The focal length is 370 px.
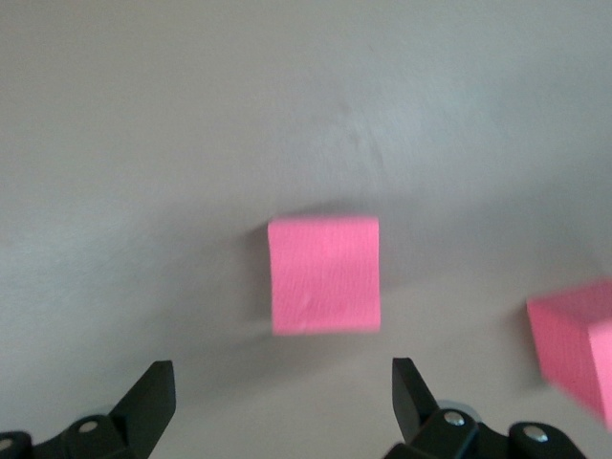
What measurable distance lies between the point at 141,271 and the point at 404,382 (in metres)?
0.20

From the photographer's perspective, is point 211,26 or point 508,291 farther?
point 508,291

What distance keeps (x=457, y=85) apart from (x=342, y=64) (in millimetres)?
79

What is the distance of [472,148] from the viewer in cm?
25.2

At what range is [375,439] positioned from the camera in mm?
272

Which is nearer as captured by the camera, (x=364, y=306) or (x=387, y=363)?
(x=364, y=306)

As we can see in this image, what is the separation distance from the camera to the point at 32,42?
0.24m

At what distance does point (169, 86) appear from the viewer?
0.801ft

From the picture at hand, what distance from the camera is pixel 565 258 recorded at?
262 millimetres

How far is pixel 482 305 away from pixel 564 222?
8.2 cm

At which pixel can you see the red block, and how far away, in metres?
(325,275), 0.199 metres

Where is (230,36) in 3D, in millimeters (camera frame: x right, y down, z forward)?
(-51, -128, 242)

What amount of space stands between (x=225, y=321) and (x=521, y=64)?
0.881ft

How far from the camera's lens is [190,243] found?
254 millimetres

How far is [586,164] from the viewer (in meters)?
0.26

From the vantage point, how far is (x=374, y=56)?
245 millimetres

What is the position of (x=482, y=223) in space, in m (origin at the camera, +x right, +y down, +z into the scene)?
(0.122, -0.005, 0.257)
